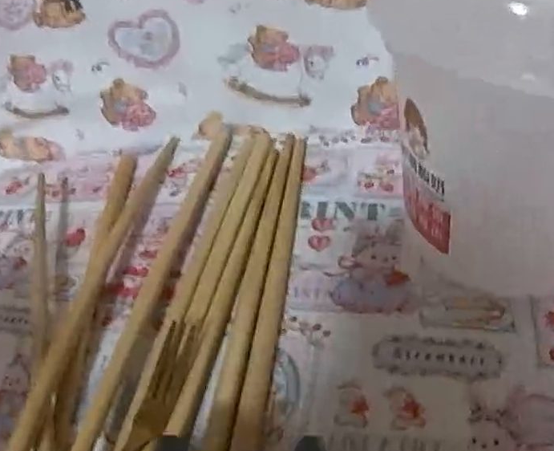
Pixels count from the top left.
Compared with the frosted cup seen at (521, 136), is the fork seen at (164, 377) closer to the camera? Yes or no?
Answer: No.
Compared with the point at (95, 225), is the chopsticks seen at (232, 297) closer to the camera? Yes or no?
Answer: Yes.
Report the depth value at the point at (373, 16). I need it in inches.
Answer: ~5.2 in.
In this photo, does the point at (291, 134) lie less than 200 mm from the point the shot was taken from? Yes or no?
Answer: No.
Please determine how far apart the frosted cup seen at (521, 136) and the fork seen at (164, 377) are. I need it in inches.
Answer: ~5.3 in.
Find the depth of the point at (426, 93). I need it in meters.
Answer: ~0.127 m.
